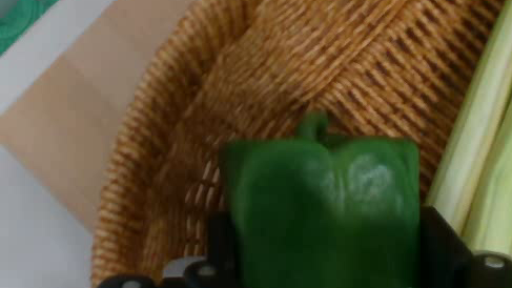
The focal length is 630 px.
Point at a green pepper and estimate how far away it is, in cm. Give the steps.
Location: (325, 205)
Edges: (235, 227), (417, 224)
Size in the image = √((417 - 235)² + (227 - 224)²) = 182 px
Actual size ≈ 5.1 cm
Depth = focal length × actual size / size in the image = 630 × 5.1 / 182 = 17.7 cm
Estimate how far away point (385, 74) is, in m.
0.254
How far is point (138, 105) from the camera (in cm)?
19.2
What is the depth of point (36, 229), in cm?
28.2
